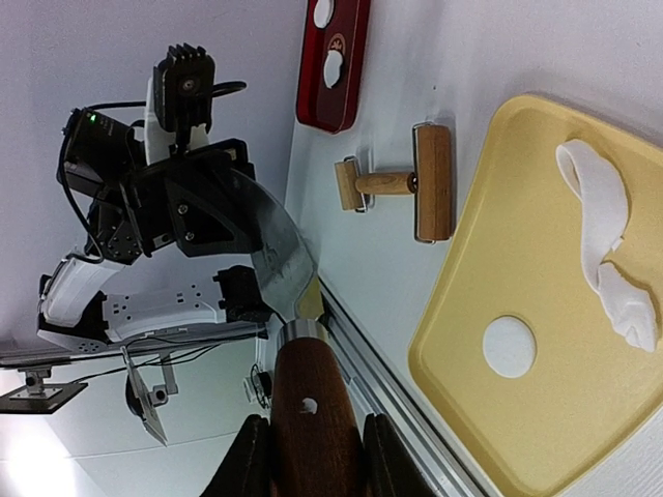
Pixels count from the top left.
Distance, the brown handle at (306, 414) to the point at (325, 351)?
around 29 mm

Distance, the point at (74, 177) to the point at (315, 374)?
around 276 mm

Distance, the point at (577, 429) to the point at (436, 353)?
around 170 mm

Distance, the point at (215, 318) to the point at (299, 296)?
around 397 mm

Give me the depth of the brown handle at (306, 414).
around 86 mm

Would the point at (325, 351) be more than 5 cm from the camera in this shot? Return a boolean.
true

